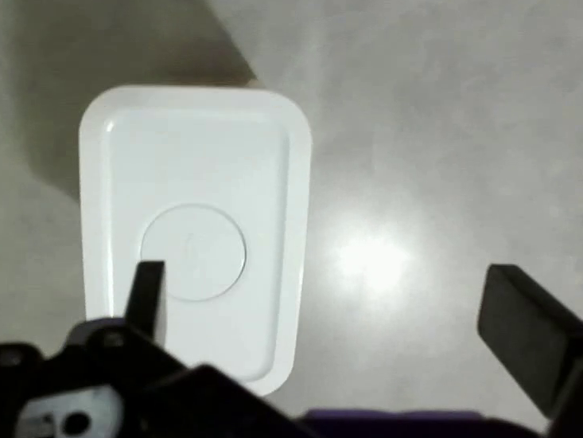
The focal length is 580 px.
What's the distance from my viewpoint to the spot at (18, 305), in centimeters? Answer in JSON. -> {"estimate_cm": 45.4}
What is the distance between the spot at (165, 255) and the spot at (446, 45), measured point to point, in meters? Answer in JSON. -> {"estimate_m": 0.262}
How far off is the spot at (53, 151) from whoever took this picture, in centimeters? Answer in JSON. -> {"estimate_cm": 41.7}
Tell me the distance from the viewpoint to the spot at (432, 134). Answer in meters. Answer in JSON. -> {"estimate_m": 0.441}
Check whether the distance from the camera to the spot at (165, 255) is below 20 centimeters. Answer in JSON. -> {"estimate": false}
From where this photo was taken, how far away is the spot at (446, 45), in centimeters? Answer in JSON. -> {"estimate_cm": 42.4}
